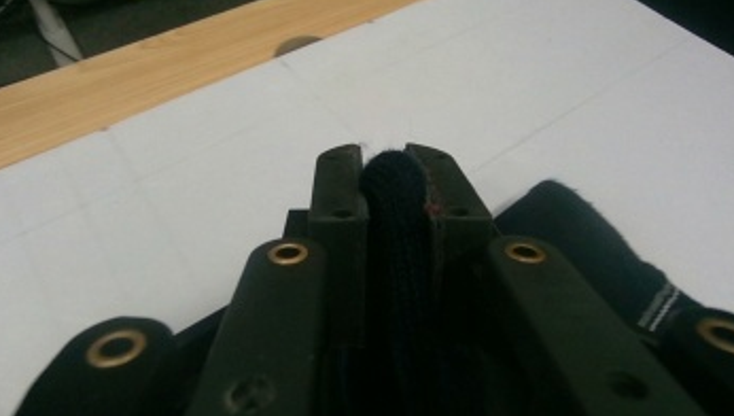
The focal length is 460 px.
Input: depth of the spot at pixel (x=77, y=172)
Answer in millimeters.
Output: 253 mm
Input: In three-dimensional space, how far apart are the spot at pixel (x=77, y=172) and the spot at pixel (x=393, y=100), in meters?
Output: 0.19 m
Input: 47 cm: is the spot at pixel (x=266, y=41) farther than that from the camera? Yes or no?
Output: No
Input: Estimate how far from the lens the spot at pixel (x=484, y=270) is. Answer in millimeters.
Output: 77 mm
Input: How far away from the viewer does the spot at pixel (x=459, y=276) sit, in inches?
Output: 3 in
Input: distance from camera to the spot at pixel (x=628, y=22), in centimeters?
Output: 37 cm
